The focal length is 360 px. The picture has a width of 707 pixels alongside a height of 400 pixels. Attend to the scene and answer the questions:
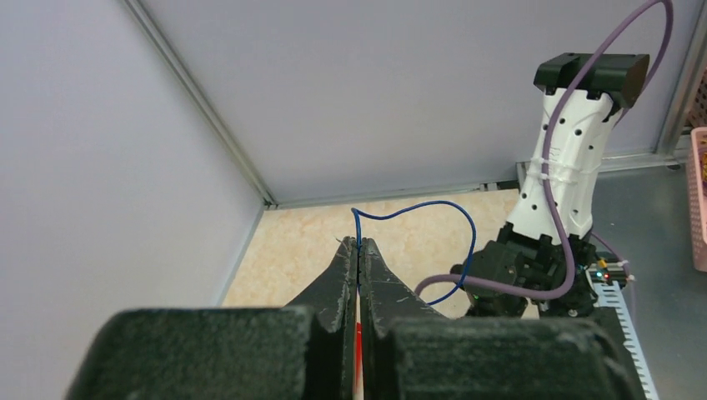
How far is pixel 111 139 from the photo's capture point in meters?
0.687

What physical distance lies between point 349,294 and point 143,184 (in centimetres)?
79.7

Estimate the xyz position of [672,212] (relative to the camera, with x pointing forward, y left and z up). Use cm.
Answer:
(68.7, -60.4, -2.3)

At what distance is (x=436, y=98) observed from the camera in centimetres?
80.0

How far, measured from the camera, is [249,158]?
103.5cm

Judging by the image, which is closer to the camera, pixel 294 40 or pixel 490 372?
pixel 490 372

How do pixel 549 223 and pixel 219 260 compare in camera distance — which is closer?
pixel 549 223

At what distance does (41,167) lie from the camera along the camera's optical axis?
0.576 meters

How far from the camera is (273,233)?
3.291ft

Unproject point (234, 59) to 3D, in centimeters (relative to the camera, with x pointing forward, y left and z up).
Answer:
(81.1, 28.2, 31.8)

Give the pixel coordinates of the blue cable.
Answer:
[474,232]

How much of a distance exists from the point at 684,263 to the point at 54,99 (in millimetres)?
1115

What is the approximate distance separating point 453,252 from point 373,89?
401 mm

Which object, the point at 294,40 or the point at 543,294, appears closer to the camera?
the point at 543,294

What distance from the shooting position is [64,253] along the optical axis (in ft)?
1.957

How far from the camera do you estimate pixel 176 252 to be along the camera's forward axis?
0.808 meters

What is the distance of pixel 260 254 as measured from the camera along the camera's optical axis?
3.144 ft
